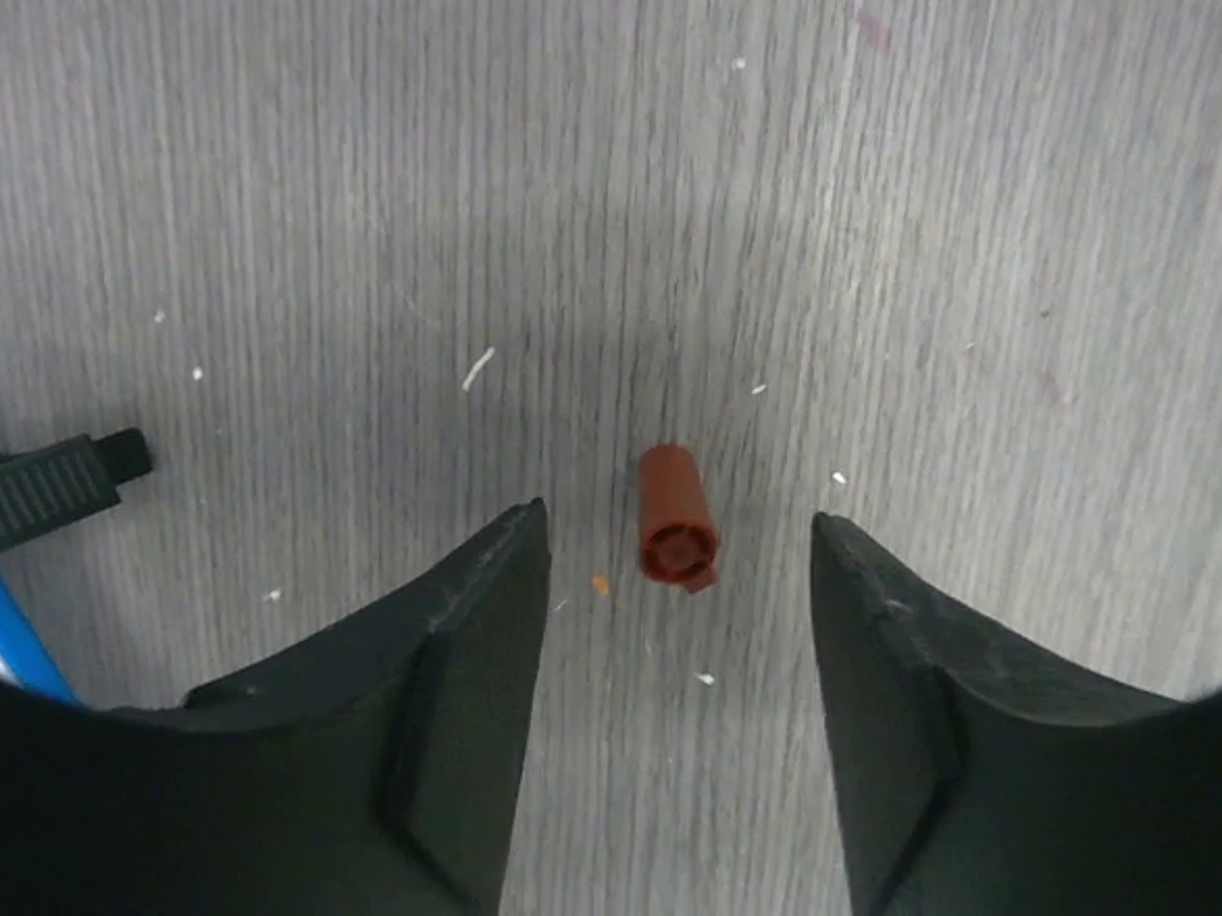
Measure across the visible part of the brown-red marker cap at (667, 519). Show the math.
Actual size: about 1.1 cm
Endpoints: (640, 519), (710, 519)
Size in the image = 710 - 640 = 70 px
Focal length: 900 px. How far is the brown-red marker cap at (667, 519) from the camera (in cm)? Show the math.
Distance from the camera = focal length * actual size / size in the image = 900 * 1.1 / 70 = 14.1 cm
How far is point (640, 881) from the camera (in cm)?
19.5
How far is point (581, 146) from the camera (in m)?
0.155
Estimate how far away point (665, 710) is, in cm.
18.4
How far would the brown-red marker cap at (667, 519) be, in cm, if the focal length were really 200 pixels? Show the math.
Distance from the camera = focal length * actual size / size in the image = 200 * 1.1 / 70 = 3.1 cm
